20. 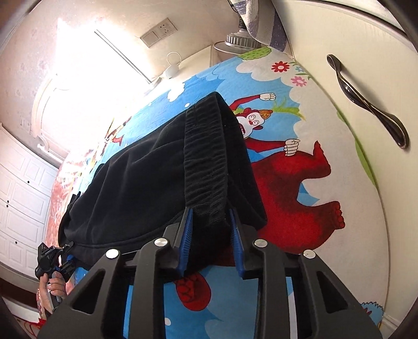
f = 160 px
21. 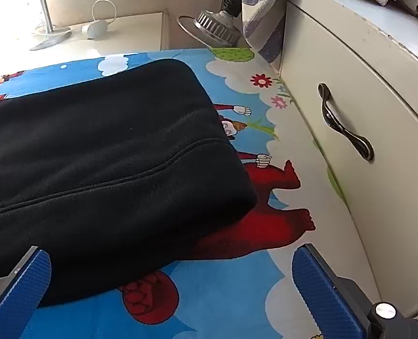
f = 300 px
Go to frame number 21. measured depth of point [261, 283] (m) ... 0.237
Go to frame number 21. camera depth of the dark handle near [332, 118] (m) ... 0.285
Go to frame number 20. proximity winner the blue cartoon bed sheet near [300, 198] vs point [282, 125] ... blue cartoon bed sheet near [300, 198]
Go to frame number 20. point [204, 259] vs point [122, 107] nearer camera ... point [204, 259]
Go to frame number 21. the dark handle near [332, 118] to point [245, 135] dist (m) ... 0.117
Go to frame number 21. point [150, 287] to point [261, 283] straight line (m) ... 0.094
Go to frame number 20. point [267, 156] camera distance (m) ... 0.171
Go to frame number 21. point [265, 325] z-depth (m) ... 0.211
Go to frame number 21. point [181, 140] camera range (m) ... 0.240
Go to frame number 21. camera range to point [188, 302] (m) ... 0.223
